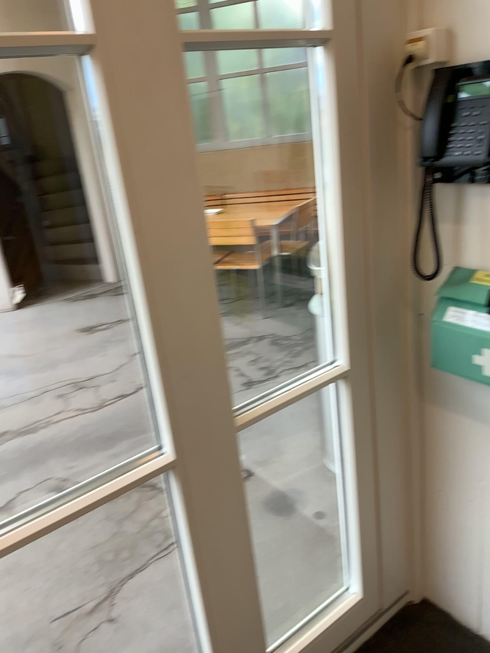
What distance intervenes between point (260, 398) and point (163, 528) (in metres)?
1.28

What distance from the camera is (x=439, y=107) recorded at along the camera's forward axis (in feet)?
3.96

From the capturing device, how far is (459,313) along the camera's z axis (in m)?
1.27

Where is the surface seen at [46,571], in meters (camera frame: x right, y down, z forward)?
(-0.77, 0.98, 2.11)

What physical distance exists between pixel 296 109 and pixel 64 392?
261 cm

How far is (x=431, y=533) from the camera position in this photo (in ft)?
5.59

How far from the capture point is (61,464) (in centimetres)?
282

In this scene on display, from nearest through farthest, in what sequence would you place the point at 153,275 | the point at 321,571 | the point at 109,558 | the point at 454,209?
the point at 153,275
the point at 454,209
the point at 321,571
the point at 109,558

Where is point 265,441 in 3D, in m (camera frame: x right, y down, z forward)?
(0.09, 0.53, 2.37)

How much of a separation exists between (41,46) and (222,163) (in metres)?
1.26

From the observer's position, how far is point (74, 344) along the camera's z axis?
14.0 ft

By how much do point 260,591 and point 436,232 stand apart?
4.47ft

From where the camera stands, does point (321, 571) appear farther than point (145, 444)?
No

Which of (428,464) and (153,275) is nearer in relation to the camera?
(153,275)

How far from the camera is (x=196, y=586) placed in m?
1.26

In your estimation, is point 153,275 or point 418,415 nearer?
point 153,275

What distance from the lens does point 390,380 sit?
60.1 inches

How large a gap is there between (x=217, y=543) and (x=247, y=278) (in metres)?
1.10

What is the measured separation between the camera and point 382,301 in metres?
1.43

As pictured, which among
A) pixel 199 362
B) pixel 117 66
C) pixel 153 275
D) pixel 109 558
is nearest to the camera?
pixel 117 66

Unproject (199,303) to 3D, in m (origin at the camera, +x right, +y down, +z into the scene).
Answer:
(-0.09, -0.03, 1.07)

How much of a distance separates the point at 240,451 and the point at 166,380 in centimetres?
154

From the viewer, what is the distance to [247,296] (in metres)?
2.13
